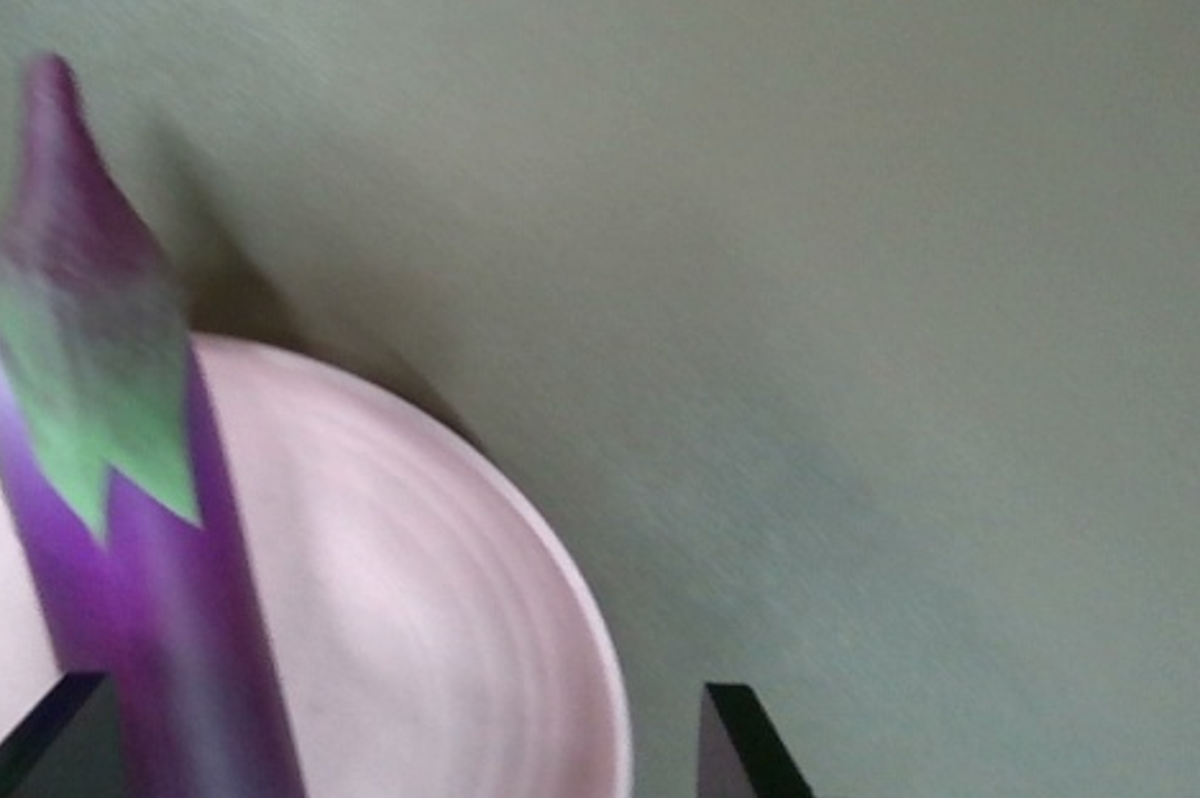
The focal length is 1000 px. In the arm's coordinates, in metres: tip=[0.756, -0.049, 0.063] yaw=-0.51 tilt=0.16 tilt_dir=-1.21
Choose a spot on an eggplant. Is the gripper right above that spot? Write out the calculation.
Eggplant: pixel (157, 635)
Spot straight below the gripper: (393, 598)
Error right in the image ≈ -0.041 m
Error up in the image ≈ 0.017 m (as if seen from straight overhead; perspective puts the point's pixel below the landing spot)
Image right, in the arm's axes = (cos(yaw), sin(yaw)) = (cos(-0.51), sin(-0.51)) = (0.873, -0.488)
Image up, in the arm's axes = (-sin(yaw), cos(yaw)) = (0.488, 0.873)
Move = error right * image right + error up * image up = -0.041 * (0.873, -0.488) + 0.017 * (0.488, 0.873) = (-0.027, 0.035) m
Target = tip + move = (0.756, -0.049) + (-0.027, 0.035) = (0.729, -0.014) m
Distance to move = sqrt((-0.027)^2 + 0.035^2) = 0.044 m
Lined up (within 0.02 m)? 0.044 >= 0.02, so no
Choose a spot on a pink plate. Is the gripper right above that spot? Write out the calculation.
Pink plate: pixel (441, 635)
Spot straight below the gripper: (393, 598)
Error right in the image ≈ 0.010 m
Error up in the image ≈ -0.010 m
Image right, in the arm's axes = (cos(yaw), sin(yaw)) = (cos(-0.51), sin(-0.51)) = (0.873, -0.488)
Image up, in the arm's axes = (-sin(yaw), cos(yaw)) = (0.488, 0.873)
Move = error right * image right + error up * image up = 0.010 * (0.873, -0.488) + (-0.010) * (0.488, 0.873) = (0.004, -0.014) m
Target = tip + move = (0.756, -0.049) + (0.004, -0.014) = (0.760, -0.063) m
Distance to move = sqrt(0.004^2 + (-0.014)^2) = 0.015 m
Lined up (within 0.02 m)? 0.015 < 0.02, so yes
